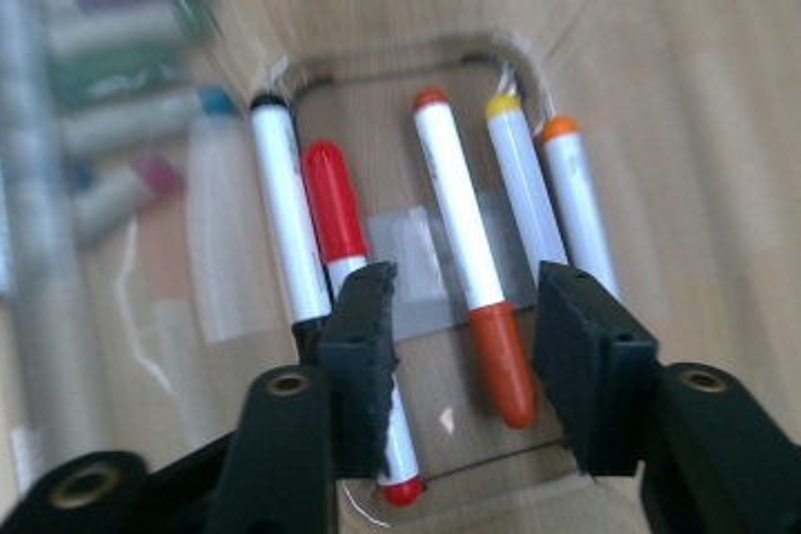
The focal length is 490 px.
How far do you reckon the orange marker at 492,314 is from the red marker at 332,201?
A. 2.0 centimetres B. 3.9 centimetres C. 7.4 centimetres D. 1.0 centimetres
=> C
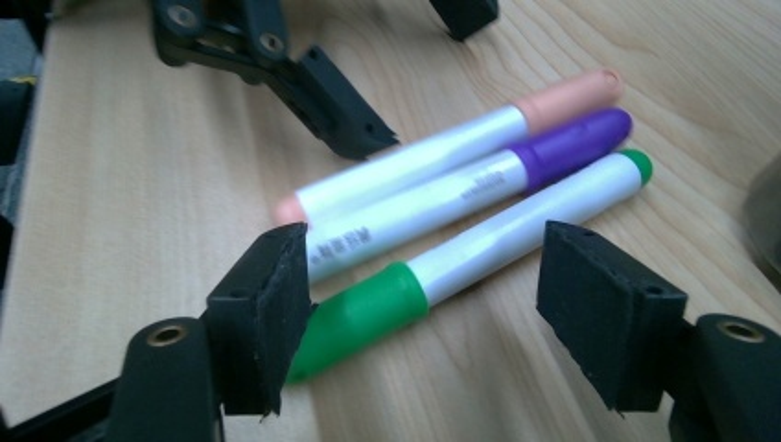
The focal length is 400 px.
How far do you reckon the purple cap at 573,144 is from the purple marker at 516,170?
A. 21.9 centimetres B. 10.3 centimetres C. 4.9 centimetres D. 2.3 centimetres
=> D
